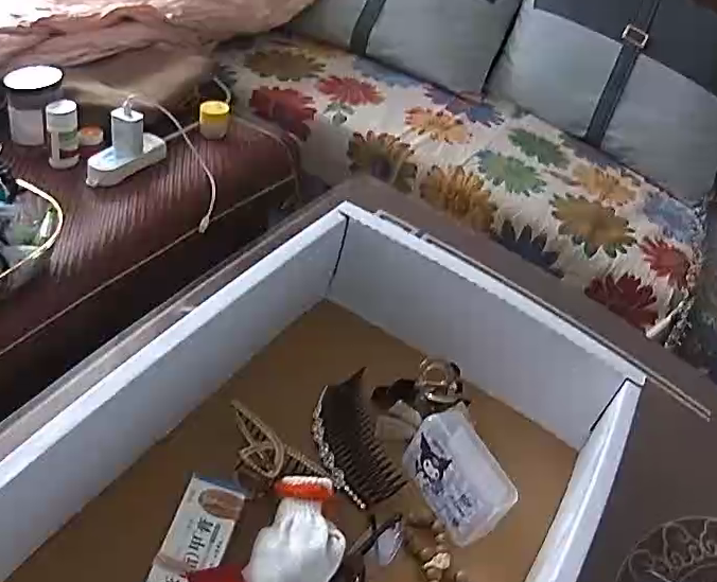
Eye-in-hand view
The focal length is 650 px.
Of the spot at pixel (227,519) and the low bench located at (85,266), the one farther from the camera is the low bench located at (85,266).
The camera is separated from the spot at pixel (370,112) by 1.226 meters.
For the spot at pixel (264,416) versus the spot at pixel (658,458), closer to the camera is the spot at pixel (264,416).
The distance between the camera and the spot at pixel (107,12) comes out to 1.046 meters.
